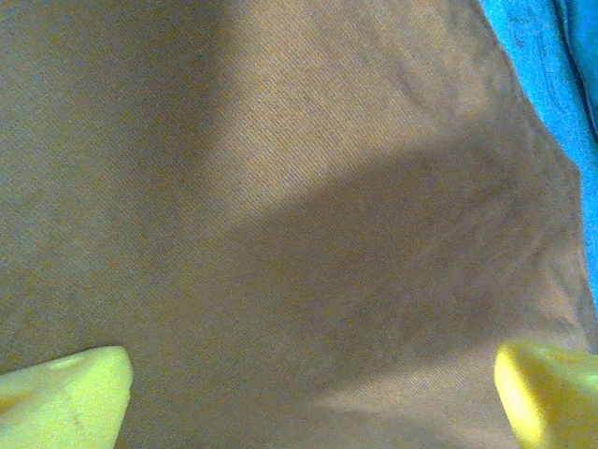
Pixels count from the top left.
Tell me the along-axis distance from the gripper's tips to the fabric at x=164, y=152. approx. 33 mm
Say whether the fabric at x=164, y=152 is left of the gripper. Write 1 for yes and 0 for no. 1
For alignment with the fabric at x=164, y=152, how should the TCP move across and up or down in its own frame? left: 41 mm and up: 46 mm
